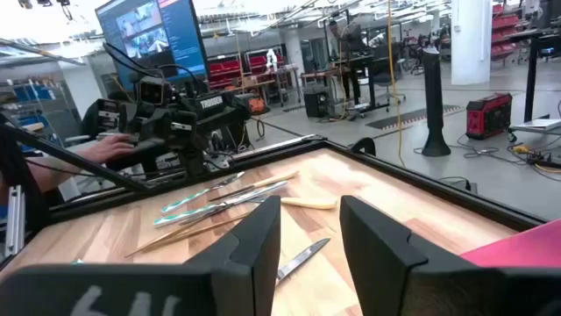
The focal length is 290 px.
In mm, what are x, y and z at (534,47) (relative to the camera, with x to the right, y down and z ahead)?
(2113, -944, 2379)

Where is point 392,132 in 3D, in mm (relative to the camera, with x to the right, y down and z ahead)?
(1341, -341, 3534)

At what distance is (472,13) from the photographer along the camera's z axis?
4336 mm

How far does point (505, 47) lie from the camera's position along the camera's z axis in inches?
205.47

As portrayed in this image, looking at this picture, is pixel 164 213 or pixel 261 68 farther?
pixel 261 68

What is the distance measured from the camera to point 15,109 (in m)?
4.213

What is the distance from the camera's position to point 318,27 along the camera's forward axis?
520.1 cm

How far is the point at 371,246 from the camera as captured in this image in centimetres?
7.9

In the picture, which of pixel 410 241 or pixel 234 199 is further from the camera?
pixel 234 199

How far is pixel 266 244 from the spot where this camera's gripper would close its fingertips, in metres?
0.038

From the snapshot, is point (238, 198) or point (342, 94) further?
point (342, 94)

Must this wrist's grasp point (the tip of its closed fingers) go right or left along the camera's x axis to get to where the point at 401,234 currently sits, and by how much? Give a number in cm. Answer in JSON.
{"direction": "right", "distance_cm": 1.9}

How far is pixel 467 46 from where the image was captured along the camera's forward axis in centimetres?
450.5

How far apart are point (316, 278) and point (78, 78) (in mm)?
5638

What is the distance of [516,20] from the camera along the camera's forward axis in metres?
4.823

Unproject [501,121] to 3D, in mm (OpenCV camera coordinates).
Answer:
(2188, -381, 2830)

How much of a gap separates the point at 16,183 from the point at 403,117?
4214 mm

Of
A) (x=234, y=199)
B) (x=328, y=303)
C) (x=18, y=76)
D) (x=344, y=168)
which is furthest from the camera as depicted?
(x=18, y=76)

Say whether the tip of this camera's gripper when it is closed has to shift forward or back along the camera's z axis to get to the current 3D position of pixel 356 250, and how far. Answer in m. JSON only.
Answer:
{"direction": "back", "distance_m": 0.020}

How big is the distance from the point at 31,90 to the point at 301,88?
4305 mm

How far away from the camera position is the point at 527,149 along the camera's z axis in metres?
2.352

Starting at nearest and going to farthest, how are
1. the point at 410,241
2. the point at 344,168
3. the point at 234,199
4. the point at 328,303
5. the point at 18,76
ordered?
1. the point at 410,241
2. the point at 328,303
3. the point at 234,199
4. the point at 344,168
5. the point at 18,76

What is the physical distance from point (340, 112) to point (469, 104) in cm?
219.0

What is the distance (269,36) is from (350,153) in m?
4.926

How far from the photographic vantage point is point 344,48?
4330 mm

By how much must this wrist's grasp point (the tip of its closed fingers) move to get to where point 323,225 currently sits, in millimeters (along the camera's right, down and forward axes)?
(51, 84, 335)

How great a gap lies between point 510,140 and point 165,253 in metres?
3.207
